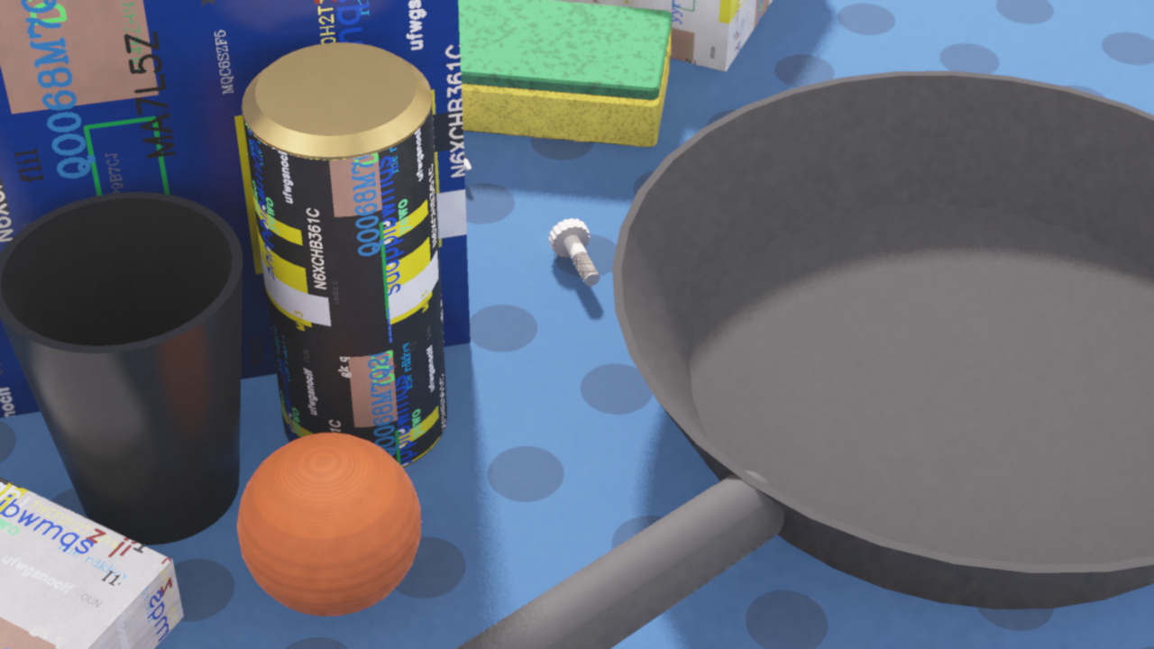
(1) Need to know the nearer one: the cup at column 144, row 397 or the sponge at column 563, row 70.
Solution: the cup
(2) closer to camera: pixel column 1127, row 346 or the can at column 351, row 244?
Solution: the can at column 351, row 244
(3) Identify the one closer to the camera: pixel column 312, row 219 or pixel column 931, row 188.
Solution: pixel column 312, row 219
(4) What's the distance from my viewpoint to the ball at column 329, row 525, in inches? No need to be exact.
Solution: around 21 inches
(5) How far away does pixel column 1133, row 575 sit from the point where this was shot, in inches? No need to be exact.
Solution: around 21 inches
(6) Report the depth value at pixel column 425, row 204. Answer in inches. No need to be exact.
Solution: around 21 inches
(7) Report the depth value at pixel column 612, row 533. Answer in inches. No need to be exact.
Solution: around 23 inches
(8) Estimate how far from the lens pixel column 307, row 467 is. Answer in inches. No need to be exact.
Solution: around 21 inches
